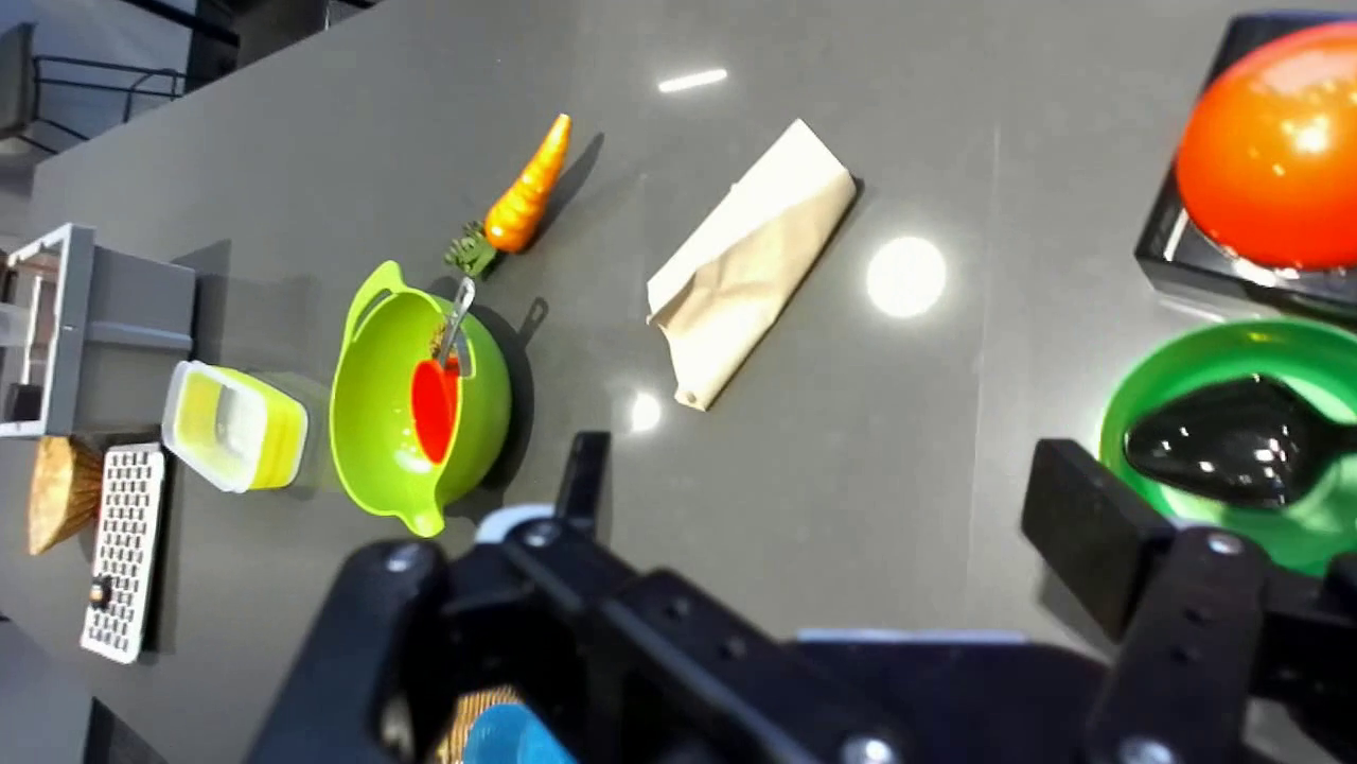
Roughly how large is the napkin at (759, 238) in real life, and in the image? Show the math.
Physical size ≈ 17.0 cm
Opposite edges: (671, 354), (828, 149)
Size in the image = √((828 - 671)² + (354 - 149)²) = 258 px
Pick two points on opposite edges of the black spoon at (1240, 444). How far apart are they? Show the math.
Physical size ≈ 5.8 cm
Opposite edges: (1223, 501), (1262, 376)
Size in the image = √((1262 - 1223)² + (501 - 376)²) = 131 px
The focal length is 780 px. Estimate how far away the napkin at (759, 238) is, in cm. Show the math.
Distance from the camera = focal length · physical size / size in the image = 780 · 17.0 / 258 = 51.4 cm
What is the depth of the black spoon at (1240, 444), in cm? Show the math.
Distance from the camera = focal length · physical size / size in the image = 780 · 5.8 / 131 = 34.5 cm
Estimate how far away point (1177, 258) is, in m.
0.328
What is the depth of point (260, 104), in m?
1.023
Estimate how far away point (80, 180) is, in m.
1.426
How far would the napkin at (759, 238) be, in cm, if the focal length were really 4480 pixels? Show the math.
Distance from the camera = focal length · physical size / size in the image = 4480 · 17.0 / 258 = 295.2 cm
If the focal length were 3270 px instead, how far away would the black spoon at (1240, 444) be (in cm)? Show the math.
Distance from the camera = focal length · physical size / size in the image = 3270 · 5.8 / 131 = 144.8 cm
